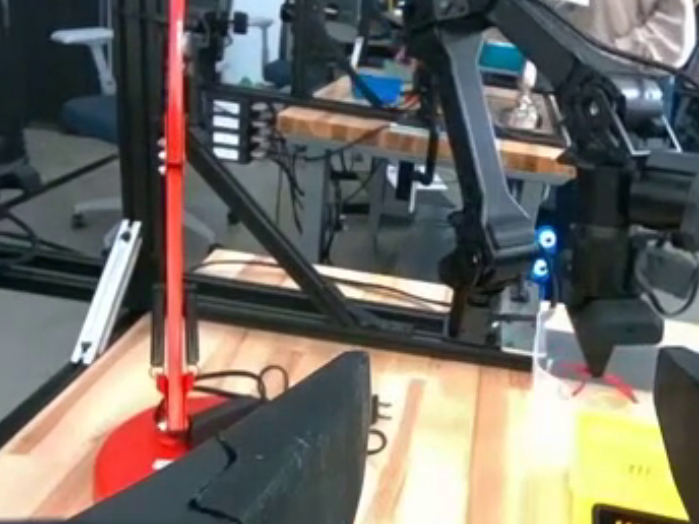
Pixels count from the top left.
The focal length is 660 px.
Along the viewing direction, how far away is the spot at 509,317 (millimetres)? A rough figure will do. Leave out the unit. 724
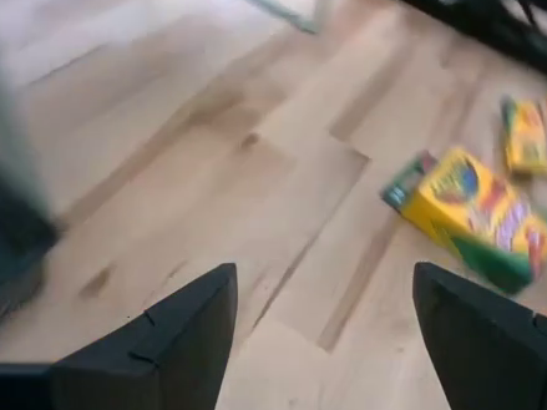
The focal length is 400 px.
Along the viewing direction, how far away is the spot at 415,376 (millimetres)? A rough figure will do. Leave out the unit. 223
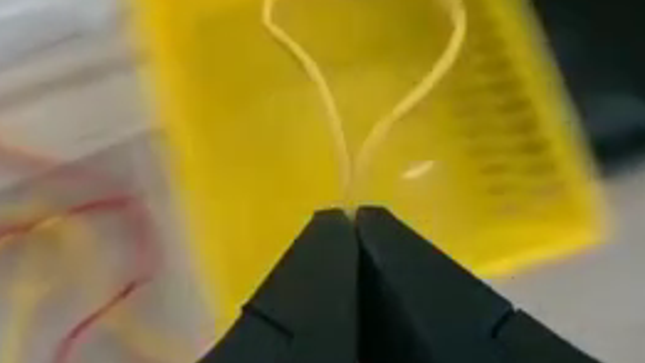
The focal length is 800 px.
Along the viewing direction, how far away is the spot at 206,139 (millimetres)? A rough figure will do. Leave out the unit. 281
